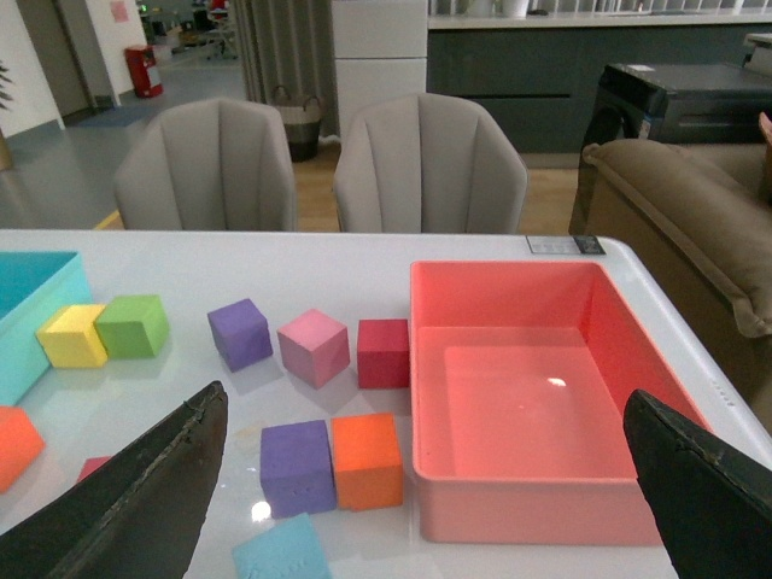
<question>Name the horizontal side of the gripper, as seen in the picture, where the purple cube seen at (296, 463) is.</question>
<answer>Left</answer>
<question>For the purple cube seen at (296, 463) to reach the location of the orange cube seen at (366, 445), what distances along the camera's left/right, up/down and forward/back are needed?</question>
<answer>Right: 0.060 m / up: 0.012 m / forward: 0.013 m</answer>
